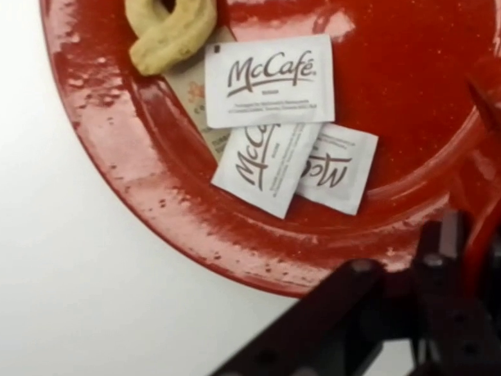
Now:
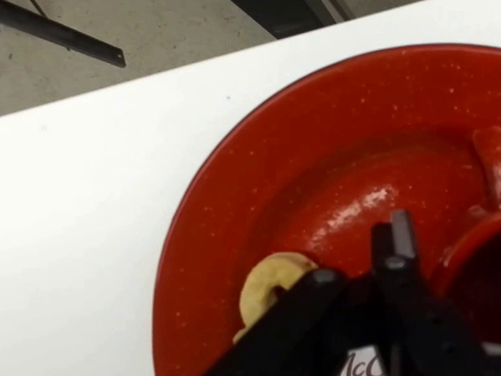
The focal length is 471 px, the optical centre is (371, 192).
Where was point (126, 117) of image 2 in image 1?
out of view
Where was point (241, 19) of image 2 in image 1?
out of view
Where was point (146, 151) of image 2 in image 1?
out of view
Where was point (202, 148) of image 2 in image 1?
out of view
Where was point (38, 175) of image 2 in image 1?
out of view
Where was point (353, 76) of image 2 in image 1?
out of view
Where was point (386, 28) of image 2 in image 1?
out of view
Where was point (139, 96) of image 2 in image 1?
out of view
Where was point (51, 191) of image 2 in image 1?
out of view
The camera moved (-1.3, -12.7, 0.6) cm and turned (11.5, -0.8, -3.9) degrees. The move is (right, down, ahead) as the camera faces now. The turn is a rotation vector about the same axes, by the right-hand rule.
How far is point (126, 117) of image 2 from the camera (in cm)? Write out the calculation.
In image 1: out of view, so can't triangulate
Estimated depth ≈ 24.3 cm
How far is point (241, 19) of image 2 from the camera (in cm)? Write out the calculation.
In image 1: out of view, so can't triangulate
Estimated depth ≈ 129.6 cm
